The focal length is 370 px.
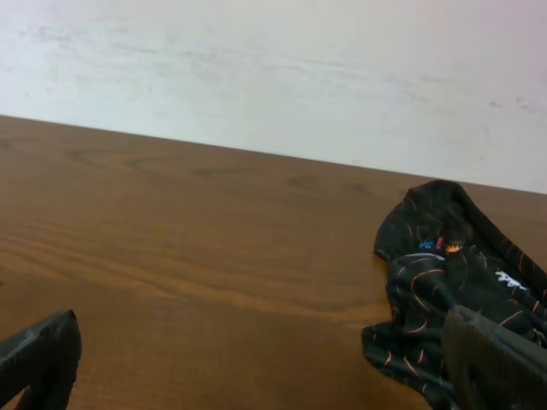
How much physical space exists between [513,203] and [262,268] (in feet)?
1.41

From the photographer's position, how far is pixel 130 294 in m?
0.32

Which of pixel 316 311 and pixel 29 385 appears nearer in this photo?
pixel 29 385

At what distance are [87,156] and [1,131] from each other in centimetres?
16.6

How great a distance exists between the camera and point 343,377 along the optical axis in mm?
277

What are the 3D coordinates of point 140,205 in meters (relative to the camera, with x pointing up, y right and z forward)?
(-0.001, -0.159, 0.435)

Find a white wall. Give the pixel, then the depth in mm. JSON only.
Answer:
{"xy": [272, 68], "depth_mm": 546}

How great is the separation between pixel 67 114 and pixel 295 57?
394mm

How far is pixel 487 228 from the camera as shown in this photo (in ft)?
1.44

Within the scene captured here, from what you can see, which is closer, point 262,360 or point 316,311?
point 262,360

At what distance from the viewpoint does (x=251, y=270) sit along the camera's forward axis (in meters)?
0.36

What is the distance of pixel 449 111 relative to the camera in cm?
55.5

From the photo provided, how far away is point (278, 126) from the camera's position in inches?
23.22

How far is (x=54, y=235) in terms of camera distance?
36.7 cm

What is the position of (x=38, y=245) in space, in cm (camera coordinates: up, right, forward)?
(-4.0, -23.2, 35.3)

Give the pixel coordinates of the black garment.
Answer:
(456, 289)

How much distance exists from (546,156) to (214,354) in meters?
0.58

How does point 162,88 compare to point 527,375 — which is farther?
point 162,88

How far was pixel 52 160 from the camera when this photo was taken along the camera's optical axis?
50.4 centimetres
